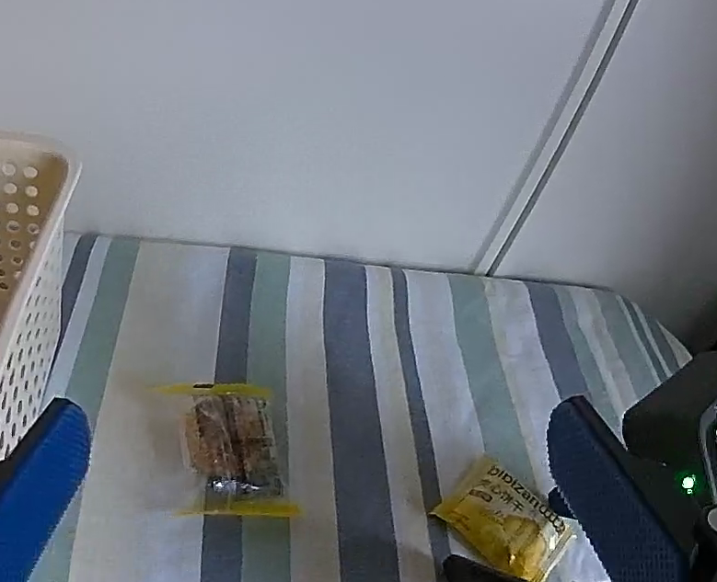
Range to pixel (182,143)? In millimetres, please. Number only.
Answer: 304
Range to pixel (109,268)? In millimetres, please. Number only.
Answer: 314
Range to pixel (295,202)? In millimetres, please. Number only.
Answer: 350
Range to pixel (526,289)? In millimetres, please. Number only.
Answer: 435
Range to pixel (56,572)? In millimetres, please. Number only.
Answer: 189
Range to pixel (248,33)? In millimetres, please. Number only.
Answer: 267
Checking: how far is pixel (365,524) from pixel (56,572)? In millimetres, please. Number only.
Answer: 145
